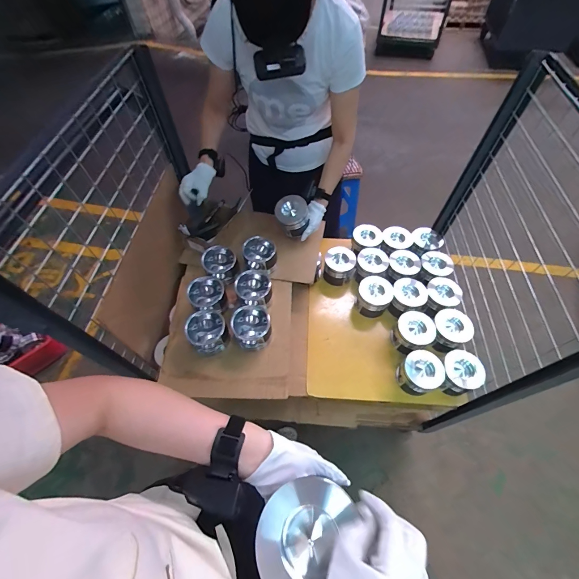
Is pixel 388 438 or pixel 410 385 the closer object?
pixel 410 385

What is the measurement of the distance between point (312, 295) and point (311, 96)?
2.068ft

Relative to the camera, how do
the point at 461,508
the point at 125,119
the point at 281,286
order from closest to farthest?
the point at 125,119
the point at 281,286
the point at 461,508

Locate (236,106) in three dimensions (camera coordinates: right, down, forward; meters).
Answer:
(-0.198, -0.682, 1.109)

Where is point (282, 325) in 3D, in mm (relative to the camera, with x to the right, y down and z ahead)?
(-24, 119, 975)

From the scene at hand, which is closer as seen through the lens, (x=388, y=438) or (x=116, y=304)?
(x=116, y=304)

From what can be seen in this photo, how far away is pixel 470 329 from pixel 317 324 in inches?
18.88

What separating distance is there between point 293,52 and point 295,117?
0.300m

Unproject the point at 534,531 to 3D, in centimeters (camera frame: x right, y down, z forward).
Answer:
(85.6, 84.3, 103.7)

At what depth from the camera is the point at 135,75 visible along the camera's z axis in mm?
727

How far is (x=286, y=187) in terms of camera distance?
1.117m

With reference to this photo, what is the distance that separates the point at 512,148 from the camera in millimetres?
797

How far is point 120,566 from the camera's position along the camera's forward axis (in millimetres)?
204

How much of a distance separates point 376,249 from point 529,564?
4.010 ft

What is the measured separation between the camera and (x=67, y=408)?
320 millimetres

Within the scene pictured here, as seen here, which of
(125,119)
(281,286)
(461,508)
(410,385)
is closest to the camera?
(125,119)

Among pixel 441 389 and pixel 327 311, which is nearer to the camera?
pixel 441 389

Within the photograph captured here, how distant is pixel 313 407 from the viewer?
0.991 metres

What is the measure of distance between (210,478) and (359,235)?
0.990 metres

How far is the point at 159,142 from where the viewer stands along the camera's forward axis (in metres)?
0.880

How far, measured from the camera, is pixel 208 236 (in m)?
1.115

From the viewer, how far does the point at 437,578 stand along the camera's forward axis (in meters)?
1.054

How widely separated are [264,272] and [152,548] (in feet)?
2.641
